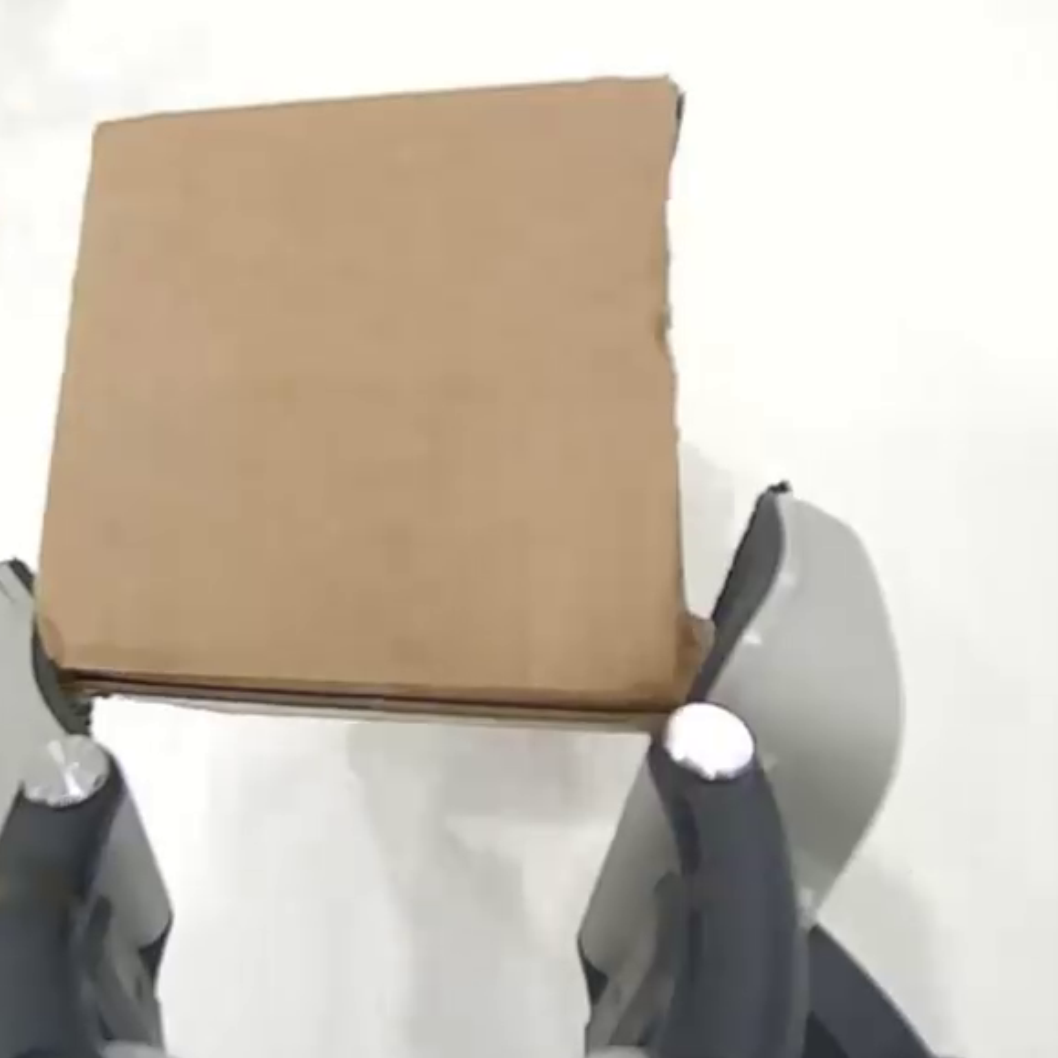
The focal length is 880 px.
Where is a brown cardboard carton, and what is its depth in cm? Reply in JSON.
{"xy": [364, 446], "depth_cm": 10.5}
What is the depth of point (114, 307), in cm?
11.4
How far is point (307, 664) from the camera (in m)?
0.100
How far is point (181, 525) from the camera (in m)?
0.106
